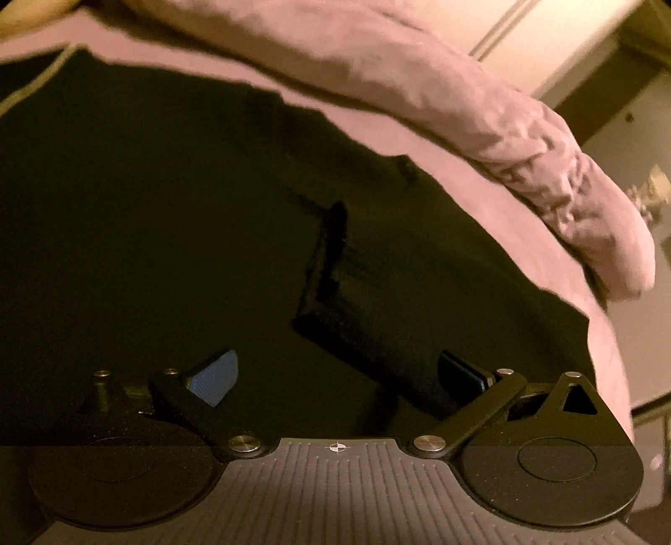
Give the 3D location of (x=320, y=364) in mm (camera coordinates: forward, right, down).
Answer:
(160, -8, 43)

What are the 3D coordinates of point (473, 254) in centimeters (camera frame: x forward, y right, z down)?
(27.2, 12.6, -2.6)

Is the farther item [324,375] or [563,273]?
[563,273]

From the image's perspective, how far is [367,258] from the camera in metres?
0.206

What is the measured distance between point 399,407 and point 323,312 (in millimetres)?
70

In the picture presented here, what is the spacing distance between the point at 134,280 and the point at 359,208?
16.1cm

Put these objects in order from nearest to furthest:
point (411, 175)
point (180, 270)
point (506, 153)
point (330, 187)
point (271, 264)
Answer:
point (180, 270)
point (271, 264)
point (330, 187)
point (411, 175)
point (506, 153)

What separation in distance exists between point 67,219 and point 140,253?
50mm

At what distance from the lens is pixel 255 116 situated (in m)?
0.218

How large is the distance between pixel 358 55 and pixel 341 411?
0.377m

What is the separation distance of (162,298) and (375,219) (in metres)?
0.157

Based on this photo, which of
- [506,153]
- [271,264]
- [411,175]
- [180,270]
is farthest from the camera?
[506,153]

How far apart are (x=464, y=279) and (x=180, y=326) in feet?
0.681

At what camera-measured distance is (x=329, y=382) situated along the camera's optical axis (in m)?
0.157

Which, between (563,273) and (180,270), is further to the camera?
(563,273)

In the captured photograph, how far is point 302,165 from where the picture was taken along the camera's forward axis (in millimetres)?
222

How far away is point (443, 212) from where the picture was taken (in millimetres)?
286

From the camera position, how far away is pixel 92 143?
0.460 feet

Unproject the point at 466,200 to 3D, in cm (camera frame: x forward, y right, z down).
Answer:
(37.2, 16.7, -10.4)

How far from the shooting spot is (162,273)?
0.455 ft

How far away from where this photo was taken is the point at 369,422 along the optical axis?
0.156m

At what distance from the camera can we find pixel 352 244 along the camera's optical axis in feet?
0.674

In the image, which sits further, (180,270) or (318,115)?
(318,115)
